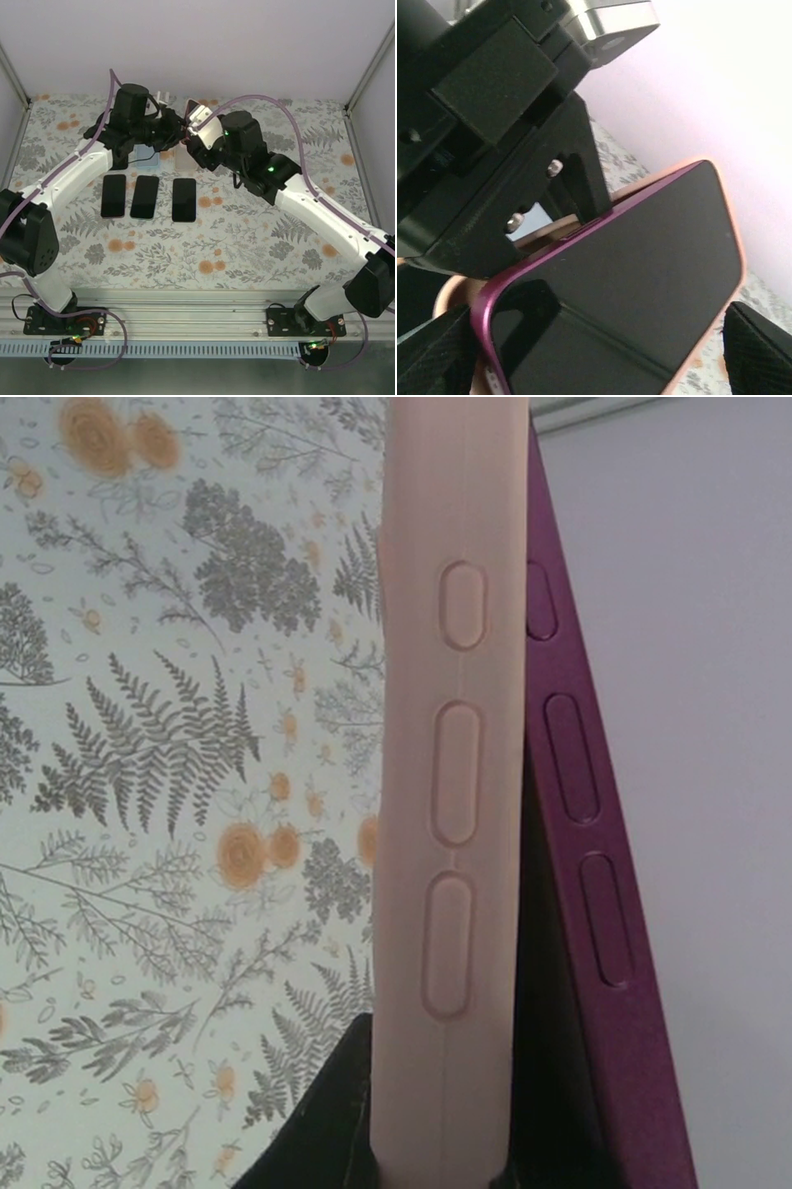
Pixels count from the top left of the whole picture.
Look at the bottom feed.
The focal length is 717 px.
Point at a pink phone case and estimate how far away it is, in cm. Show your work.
Pixel: (449, 808)
Edges: (384, 791), (521, 794)
Apparent size = sqrt((521 - 384)^2 + (794 - 791)^2) = 137 px
True size ≈ 1.2 cm
Distance from the camera = focal length * true size / apparent size = 717 * 1.2 / 137 = 6.3 cm
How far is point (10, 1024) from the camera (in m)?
0.308
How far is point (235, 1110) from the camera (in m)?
0.422
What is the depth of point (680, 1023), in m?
0.667
